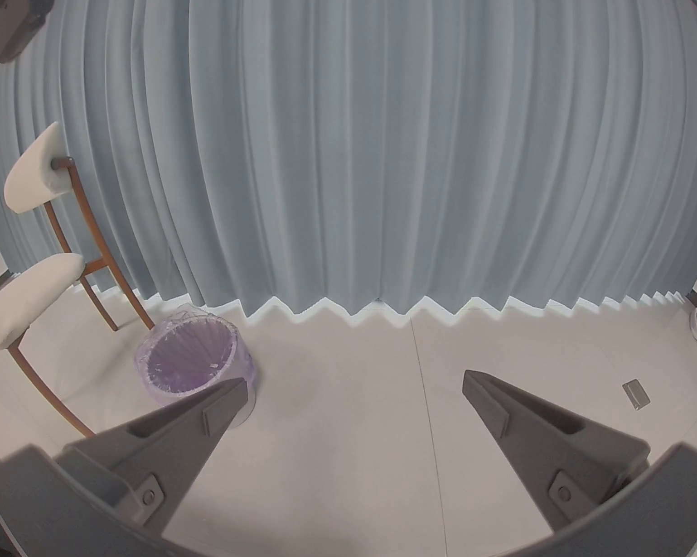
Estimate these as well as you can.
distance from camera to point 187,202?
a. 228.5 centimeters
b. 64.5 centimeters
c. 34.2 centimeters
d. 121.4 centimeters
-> b
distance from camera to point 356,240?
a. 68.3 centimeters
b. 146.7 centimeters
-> a
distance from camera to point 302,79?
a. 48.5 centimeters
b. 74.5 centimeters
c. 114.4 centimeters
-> a
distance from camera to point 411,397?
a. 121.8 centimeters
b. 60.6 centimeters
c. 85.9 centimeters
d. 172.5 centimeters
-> b
